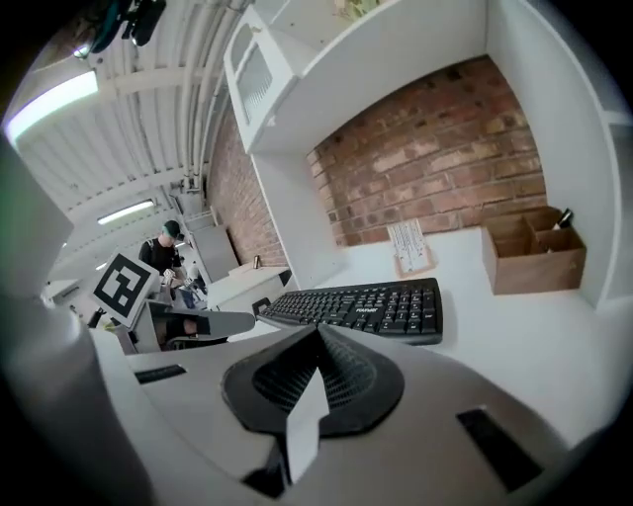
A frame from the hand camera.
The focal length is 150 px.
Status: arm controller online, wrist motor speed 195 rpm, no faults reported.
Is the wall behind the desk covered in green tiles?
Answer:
No, it's brick.
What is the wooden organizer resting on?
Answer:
The wooden organizer is resting on the white desk surface.
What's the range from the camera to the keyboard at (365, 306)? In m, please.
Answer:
0.245 m from the camera.
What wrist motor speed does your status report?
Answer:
My status reports a wrist motor speed of 195 rpm.
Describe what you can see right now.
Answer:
I see a white desk with a black keyboard, a wooden organizer and a card against a brick wall, with a person in a cap farther back in the room and a gripper in the foreground.
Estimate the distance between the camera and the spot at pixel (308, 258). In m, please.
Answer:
Its depth is about 0.522 m.
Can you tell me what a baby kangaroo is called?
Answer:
A joey.
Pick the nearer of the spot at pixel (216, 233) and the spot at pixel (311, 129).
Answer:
Closer: the spot at pixel (311, 129)
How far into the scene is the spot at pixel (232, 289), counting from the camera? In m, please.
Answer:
It's about 1.043 m away.
